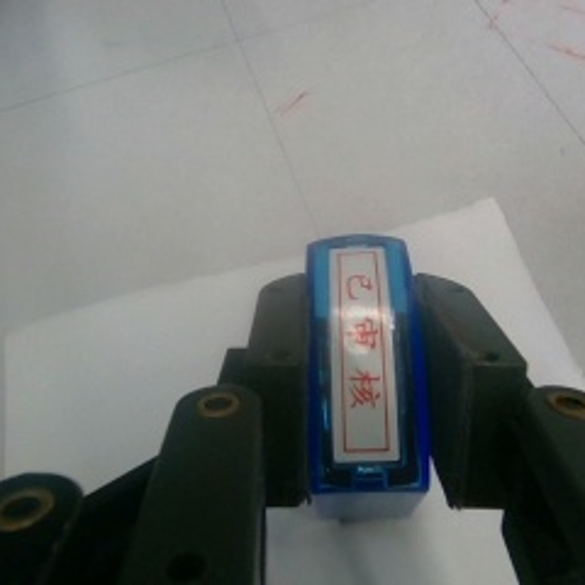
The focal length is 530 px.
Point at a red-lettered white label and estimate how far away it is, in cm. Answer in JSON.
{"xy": [366, 442], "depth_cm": 8.0}
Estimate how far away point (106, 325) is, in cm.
15.5
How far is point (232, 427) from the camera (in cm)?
6.5
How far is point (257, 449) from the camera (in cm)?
6.2
